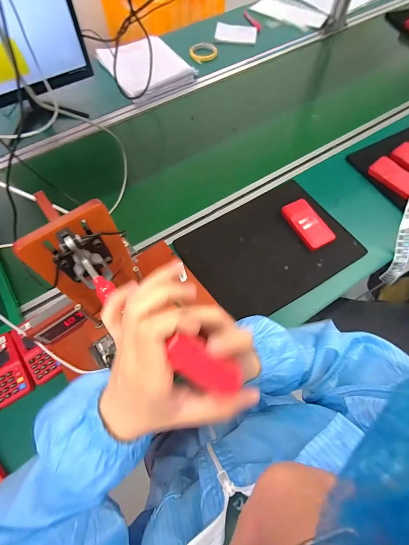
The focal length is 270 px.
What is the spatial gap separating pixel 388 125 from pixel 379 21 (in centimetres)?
71.0

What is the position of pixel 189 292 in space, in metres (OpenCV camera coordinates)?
(-0.011, 0.014, 0.188)

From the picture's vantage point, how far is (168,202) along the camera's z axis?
3.586 ft

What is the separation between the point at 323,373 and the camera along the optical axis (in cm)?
36.6

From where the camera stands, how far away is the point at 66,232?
251mm

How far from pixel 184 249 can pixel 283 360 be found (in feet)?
1.115

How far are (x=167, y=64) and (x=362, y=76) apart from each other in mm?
744

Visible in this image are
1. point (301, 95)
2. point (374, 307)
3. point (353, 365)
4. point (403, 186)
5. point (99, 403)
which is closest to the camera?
point (99, 403)

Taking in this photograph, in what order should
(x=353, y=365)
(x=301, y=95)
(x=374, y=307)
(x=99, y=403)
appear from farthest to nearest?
(x=301, y=95) > (x=374, y=307) > (x=353, y=365) > (x=99, y=403)

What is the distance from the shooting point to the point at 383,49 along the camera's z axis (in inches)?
40.79

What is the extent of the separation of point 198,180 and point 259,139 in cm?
28.4

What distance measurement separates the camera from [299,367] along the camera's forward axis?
1.125ft

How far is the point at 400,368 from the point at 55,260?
40.9 centimetres

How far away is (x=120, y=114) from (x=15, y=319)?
651mm

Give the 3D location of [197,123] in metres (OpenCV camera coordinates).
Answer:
(-0.026, -0.534, 0.991)

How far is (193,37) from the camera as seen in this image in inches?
42.42

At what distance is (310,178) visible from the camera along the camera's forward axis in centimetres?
70.4

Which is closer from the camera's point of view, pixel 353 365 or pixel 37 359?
pixel 353 365

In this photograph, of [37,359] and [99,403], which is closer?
[99,403]

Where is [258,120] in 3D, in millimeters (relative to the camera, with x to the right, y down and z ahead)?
(204, -574, 1047)

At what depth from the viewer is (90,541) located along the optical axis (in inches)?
9.79

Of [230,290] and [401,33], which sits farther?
[401,33]

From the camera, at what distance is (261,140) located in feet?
3.548
